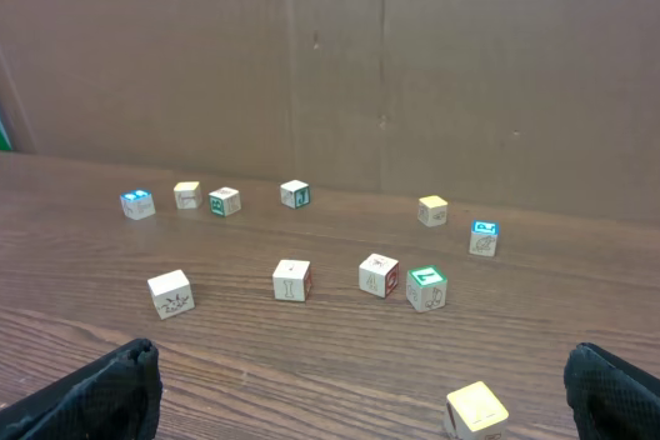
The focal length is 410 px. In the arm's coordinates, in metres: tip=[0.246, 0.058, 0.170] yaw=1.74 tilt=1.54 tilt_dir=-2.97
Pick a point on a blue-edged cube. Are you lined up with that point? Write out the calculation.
Blue-edged cube: at (483, 228)
Spot straight below the gripper: below the picture
Error right in the picture ≈ 0.129 m
Error up in the picture ≈ 0.353 m
Picture right, in the arm's axes = (cos(yaw), sin(yaw)) = (cos(1.74), sin(1.74)) = (-0.168, 0.986)
Picture up, in the arm's axes = (-sin(yaw), cos(yaw)) = (-0.986, -0.168)
Move = error right × picture right + error up × picture up = 0.129 × (-0.168, 0.986) + 0.353 × (-0.986, -0.168) = (-0.370, 0.068) m
Target = tip + move = (0.246, 0.058) + (-0.370, 0.068) = (-0.124, 0.126) m
Length of the move = √((-0.370)² + 0.068²) = 0.376 m
Lined up (within 0.02 m)? 0.376 ≥ 0.02, so no
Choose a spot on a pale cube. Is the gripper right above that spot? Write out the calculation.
Pale cube: at (169, 285)
Spot straight below the gripper: below the picture
Error right in the picture ≈ -0.189 m
Error up in the picture ≈ 0.234 m
Picture right, in the arm's axes = (cos(yaw), sin(yaw)) = (cos(1.74), sin(1.74)) = (-0.168, 0.986)
Picture up, in the arm's axes = (-sin(yaw), cos(yaw)) = (-0.986, -0.168)
Move = error right × picture right + error up × picture up = -0.189 × (-0.168, 0.986) + 0.234 × (-0.986, -0.168) = (-0.199, -0.226) m
Target = tip + move = (0.246, 0.058) + (-0.199, -0.226) = (0.047, -0.168) m
Length of the move = √((-0.199)² + (-0.226)²) = 0.301 m
Lined up (within 0.02 m)? 0.301 ≥ 0.02, so no
